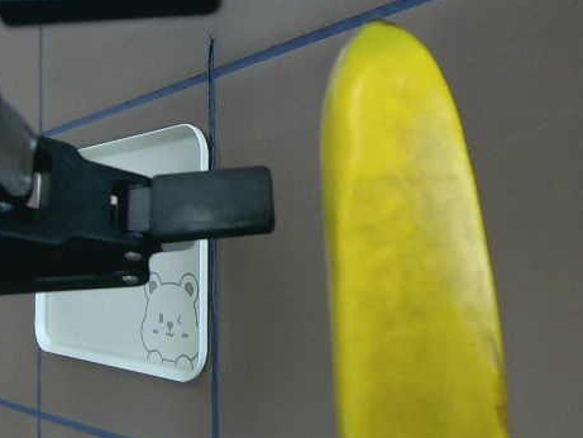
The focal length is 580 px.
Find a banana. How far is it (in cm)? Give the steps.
Position in the image: (420, 389)
Edge pixels: (331, 284), (492, 274)
Size in pixels = sqrt((492 - 331)^2 + (284 - 274)^2) = 161 px
Physical size: about 3.0 cm
Depth = focal length * physical size / size in pixels = 580 * 3.0 / 161 = 10.8 cm
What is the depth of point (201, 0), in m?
0.118
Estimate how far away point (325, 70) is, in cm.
50.5
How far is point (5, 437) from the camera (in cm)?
89.0
